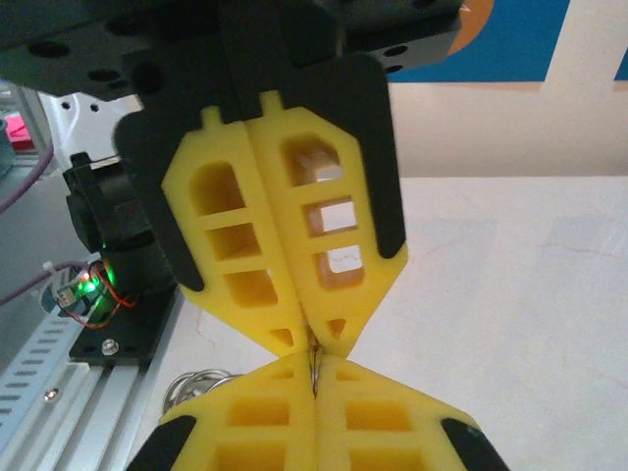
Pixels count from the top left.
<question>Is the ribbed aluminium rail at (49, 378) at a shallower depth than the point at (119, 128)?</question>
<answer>no</answer>
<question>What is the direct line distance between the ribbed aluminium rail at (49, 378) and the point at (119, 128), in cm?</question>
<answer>Close to 32.9 centimetres.</answer>
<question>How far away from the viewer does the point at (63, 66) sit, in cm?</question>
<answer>Somewhere near 7.6 centimetres.</answer>
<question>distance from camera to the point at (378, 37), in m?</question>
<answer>Its depth is about 0.096 metres.</answer>
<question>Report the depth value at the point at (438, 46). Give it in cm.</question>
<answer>Close to 10.3 centimetres.</answer>
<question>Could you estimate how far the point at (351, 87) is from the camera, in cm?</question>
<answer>It's roughly 6.4 centimetres from the lens.</answer>
